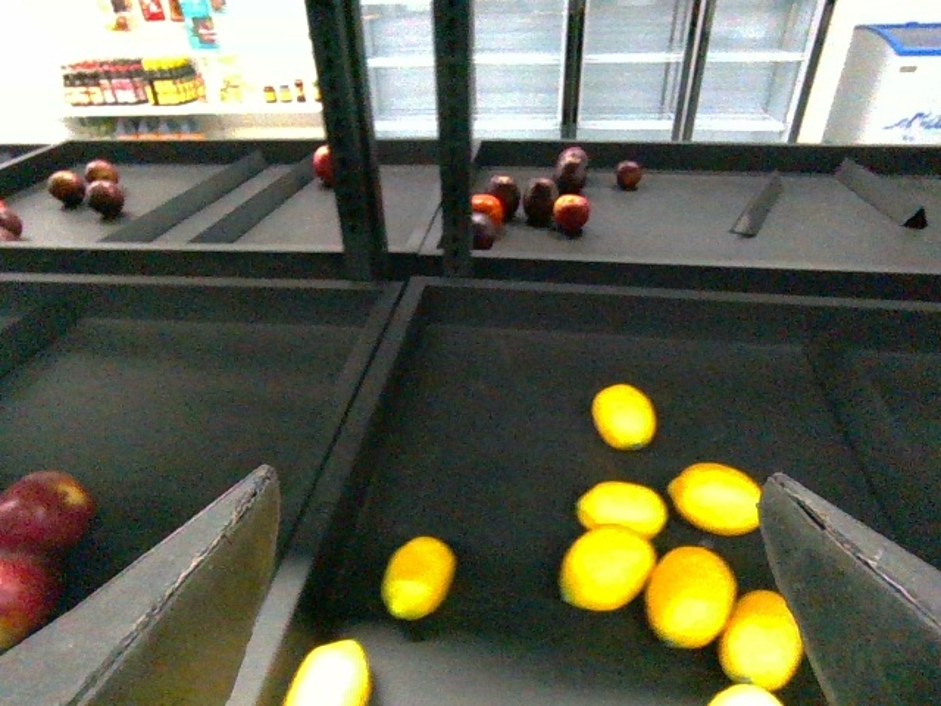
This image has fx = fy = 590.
**Question:** What's the actual width across the lemon at (x=421, y=577), in mm? Answer in JSON.
**Answer:** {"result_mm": 60}

